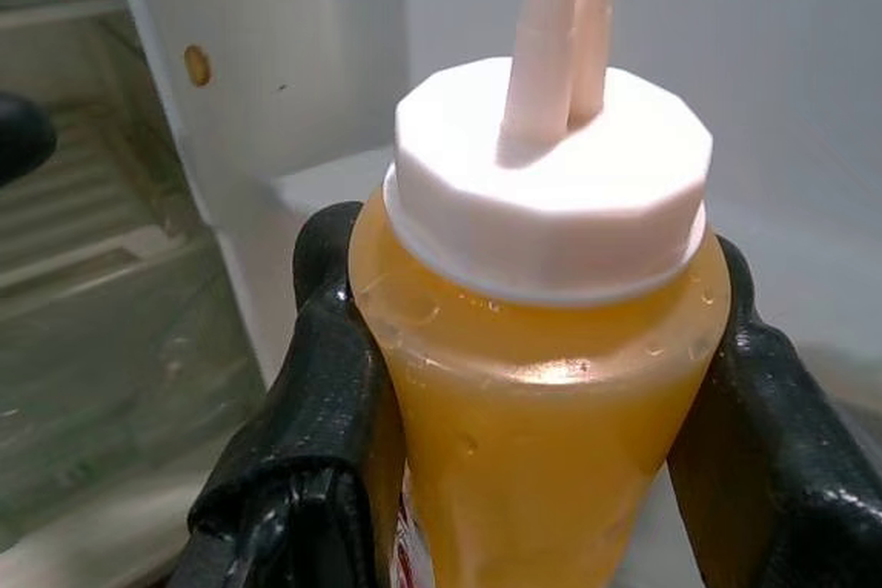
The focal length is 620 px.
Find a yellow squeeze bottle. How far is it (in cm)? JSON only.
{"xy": [541, 287], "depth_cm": 5.9}
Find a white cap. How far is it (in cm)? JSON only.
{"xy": [592, 223], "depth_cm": 5.6}
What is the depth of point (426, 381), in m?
0.063
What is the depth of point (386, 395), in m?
0.065
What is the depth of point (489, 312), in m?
0.062
